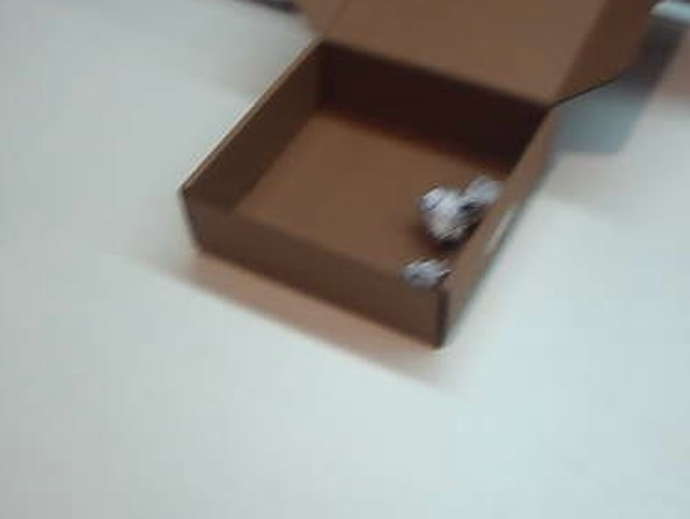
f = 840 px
(1) Would the point at (467, 23) be more than 0.41 m from the camera in this shot?
Solution: Yes.
(2) Would the point at (467, 327) be more than 1 m from the camera in this shot?
Solution: No.
(3) Would the point at (155, 283) be more than 1.1 m from the camera in this shot?
Solution: No.
(4) Would the point at (242, 398) be more than 1 m from the camera in this shot?
Solution: No.
(5) Would the point at (681, 60) be more than 1 m from the camera in this shot?
Solution: No.
